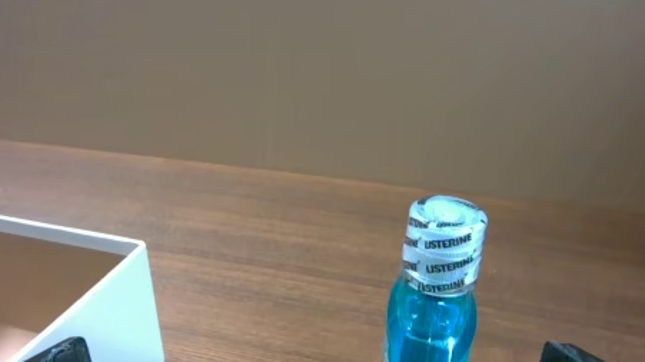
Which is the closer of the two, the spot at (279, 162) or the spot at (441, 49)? the spot at (441, 49)
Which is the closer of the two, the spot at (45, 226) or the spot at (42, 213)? the spot at (45, 226)
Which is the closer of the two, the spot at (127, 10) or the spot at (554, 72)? the spot at (554, 72)
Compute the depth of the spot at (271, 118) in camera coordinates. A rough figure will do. 24 inches
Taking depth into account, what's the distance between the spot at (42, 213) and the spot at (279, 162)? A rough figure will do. 11 inches
